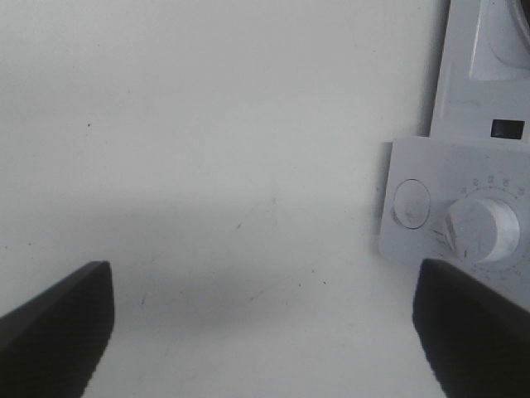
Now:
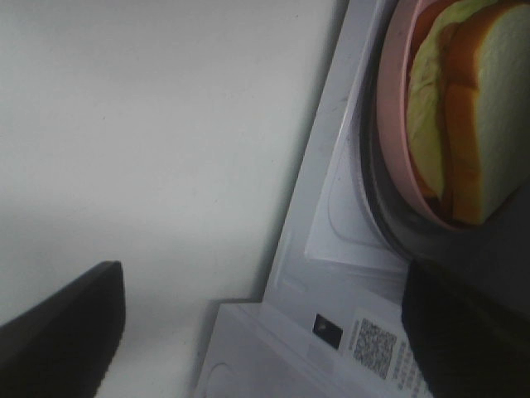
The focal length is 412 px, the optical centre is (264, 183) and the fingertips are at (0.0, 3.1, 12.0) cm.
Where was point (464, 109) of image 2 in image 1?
out of view
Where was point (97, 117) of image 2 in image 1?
out of view
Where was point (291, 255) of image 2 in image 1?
[454, 84]
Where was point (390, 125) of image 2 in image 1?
out of view
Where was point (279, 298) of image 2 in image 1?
[448, 125]
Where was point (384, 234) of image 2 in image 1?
out of view
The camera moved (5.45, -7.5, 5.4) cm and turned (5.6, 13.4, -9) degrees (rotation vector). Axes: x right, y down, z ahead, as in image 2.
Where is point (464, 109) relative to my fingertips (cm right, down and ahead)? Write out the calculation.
In image 1: out of view, so can't triangulate
Depth by eye ≈ 26.3 cm
Right of the camera ≈ 12.6 cm
Down from the camera ≈ -4.6 cm
From the fingertips = (right, down, depth) - fingertips = (12.6, -4.6, 26.3) - (0.0, 3.1, 12.0) = (12.6, -7.7, 14.3) cm
Between the fingers? no
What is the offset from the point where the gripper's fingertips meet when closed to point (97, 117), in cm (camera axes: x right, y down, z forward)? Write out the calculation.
In image 1: out of view, so can't triangulate
Depth by eye ≈ 23.5 cm
Right of the camera = (x - centre x) · depth / focal length = (97 - 264) · 23.5 / 412 = -9.5 cm
Down from the camera = (y - centre y) · depth / focal length = (117 - 183) · 23.5 / 412 = -3.8 cm
From the fingertips = (right, down, depth) - fingertips = (-9.5, -3.8, 23.5) - (0.0, 3.1, 12.0) = (-9.5, -6.9, 11.5) cm
Between the fingers? no
